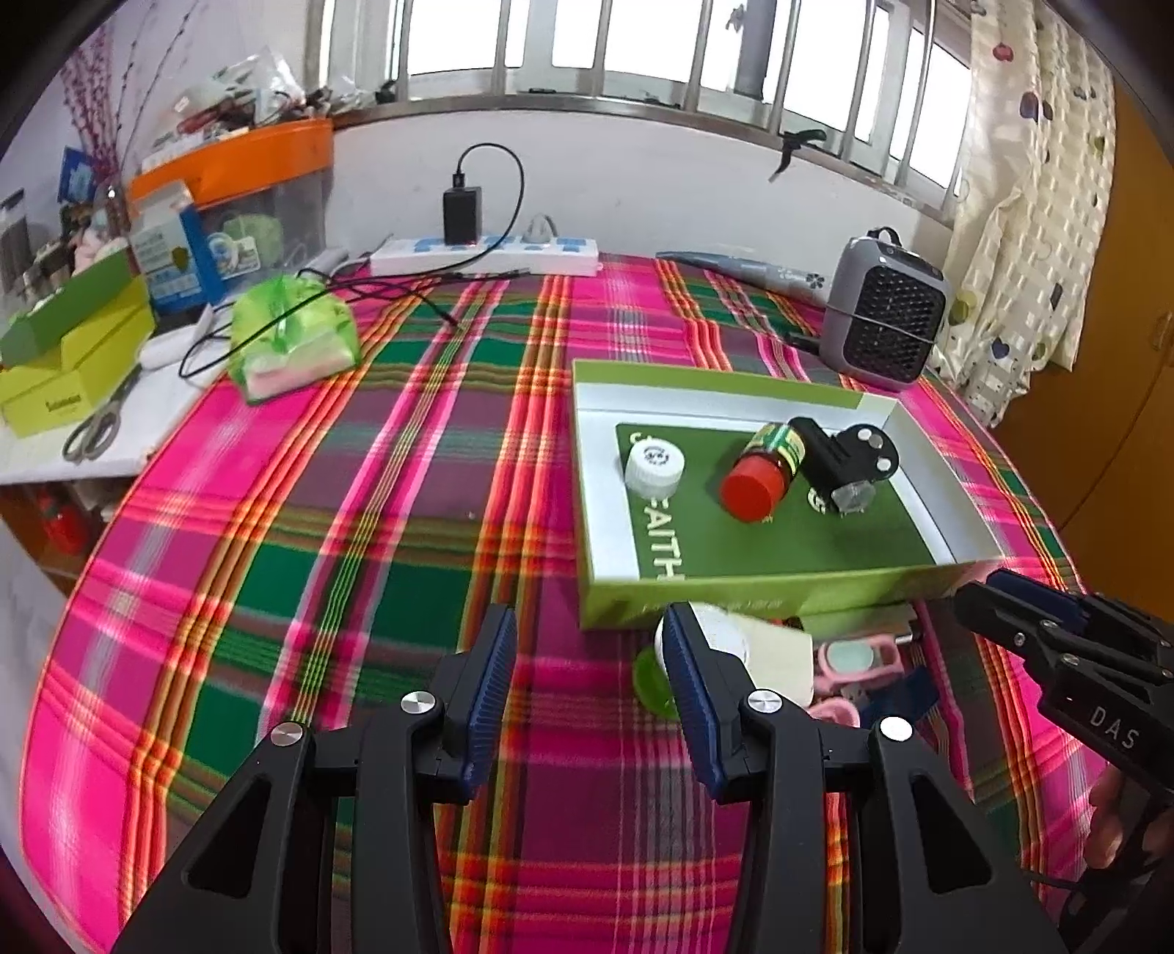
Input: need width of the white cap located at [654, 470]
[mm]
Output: about 27 mm
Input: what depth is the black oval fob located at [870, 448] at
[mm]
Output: about 247 mm
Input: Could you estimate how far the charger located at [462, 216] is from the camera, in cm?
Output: about 40.7 cm
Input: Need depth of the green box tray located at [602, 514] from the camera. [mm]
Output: about 213 mm
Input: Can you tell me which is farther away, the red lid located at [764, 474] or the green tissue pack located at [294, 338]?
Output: the green tissue pack
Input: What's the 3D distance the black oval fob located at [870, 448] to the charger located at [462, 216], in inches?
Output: about 17.6 in
